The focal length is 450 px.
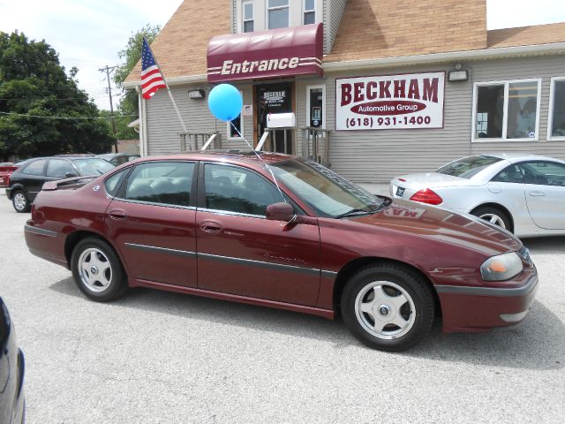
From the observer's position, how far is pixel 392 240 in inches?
131

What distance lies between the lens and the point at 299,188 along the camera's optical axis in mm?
3891

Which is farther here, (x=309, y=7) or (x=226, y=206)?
(x=309, y=7)

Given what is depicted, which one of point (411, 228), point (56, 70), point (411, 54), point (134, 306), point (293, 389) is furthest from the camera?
point (56, 70)

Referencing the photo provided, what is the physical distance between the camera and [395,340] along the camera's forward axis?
3344 mm

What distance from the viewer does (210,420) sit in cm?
257

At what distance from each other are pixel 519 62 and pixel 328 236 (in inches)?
376

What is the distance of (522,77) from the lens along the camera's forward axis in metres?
10.6

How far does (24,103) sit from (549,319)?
35.5 m

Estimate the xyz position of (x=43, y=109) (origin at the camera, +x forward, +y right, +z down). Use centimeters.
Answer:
(3161, -1695, -730)

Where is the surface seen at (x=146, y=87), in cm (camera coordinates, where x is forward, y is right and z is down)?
(1157, -352, -322)

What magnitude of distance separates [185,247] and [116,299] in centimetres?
111

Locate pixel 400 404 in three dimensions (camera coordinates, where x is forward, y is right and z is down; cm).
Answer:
(272, 72, 117)

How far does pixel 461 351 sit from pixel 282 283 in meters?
1.47

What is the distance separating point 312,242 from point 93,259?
237cm

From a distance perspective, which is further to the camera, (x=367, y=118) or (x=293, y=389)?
(x=367, y=118)

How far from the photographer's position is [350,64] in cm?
1170

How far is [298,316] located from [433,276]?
139 centimetres

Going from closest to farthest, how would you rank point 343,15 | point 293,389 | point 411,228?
point 293,389 < point 411,228 < point 343,15

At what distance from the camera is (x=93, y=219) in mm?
4402

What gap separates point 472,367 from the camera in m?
3.16

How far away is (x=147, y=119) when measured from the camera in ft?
49.4

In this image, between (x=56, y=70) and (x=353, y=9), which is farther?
(x=56, y=70)
